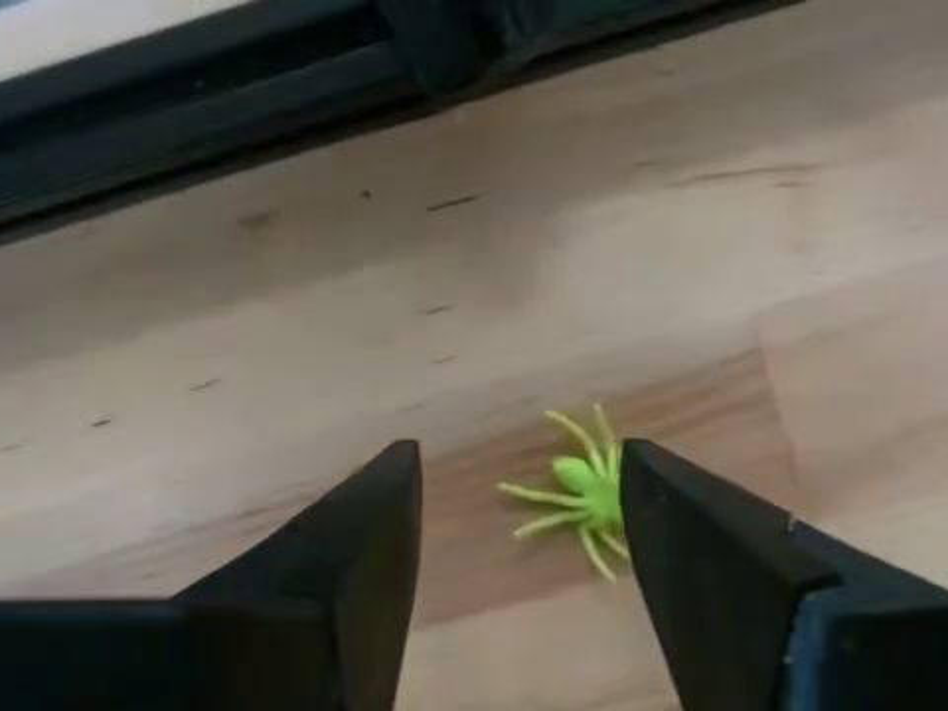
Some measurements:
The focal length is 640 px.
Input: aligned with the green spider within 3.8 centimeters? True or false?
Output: True
